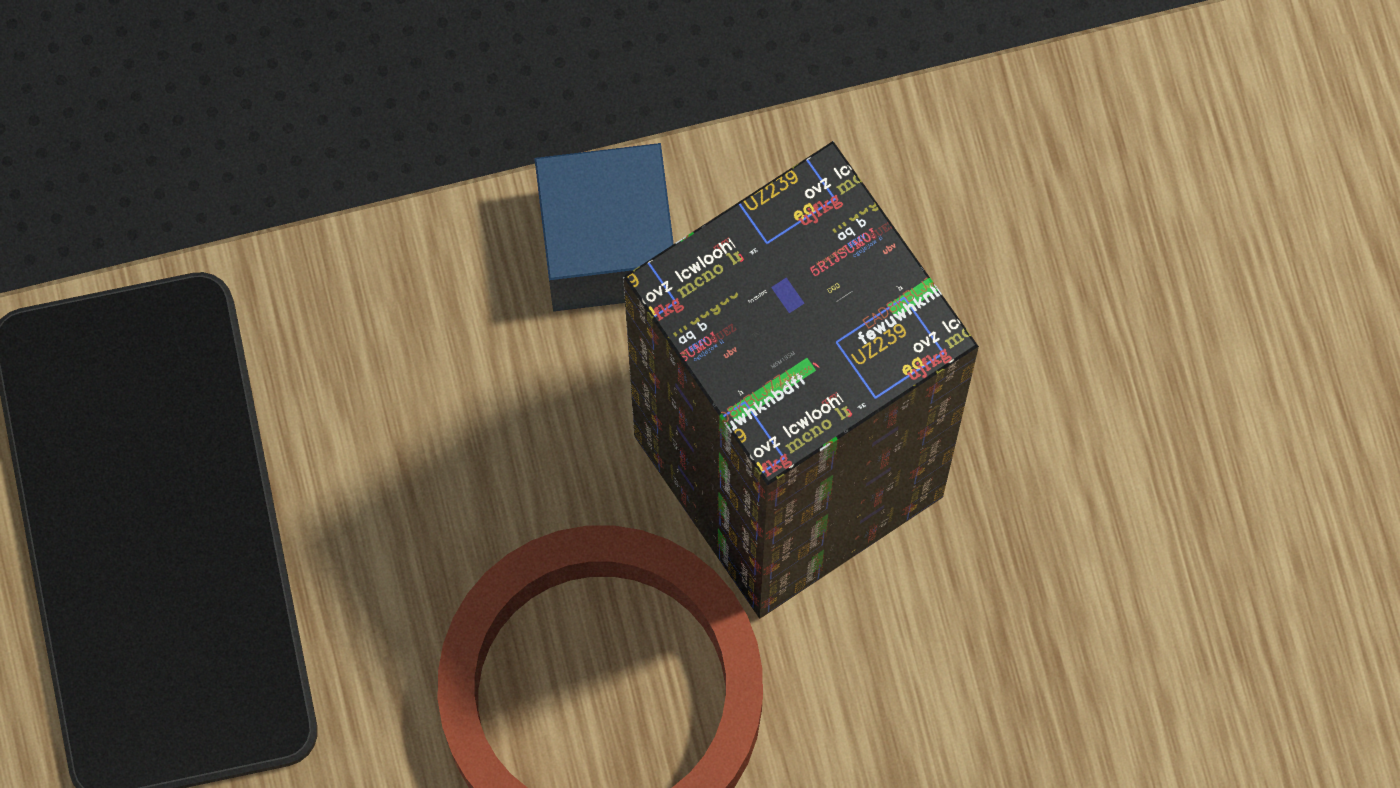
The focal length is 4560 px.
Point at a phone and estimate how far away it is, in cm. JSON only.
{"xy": [154, 537], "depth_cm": 140.2}
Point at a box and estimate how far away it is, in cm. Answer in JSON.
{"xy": [796, 378], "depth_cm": 122.2}
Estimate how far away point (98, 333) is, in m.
1.42
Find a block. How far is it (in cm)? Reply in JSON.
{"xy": [601, 220], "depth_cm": 139.3}
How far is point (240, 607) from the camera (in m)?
1.40
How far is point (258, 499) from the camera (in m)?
1.41
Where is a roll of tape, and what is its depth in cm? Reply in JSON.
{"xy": [600, 560], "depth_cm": 138.4}
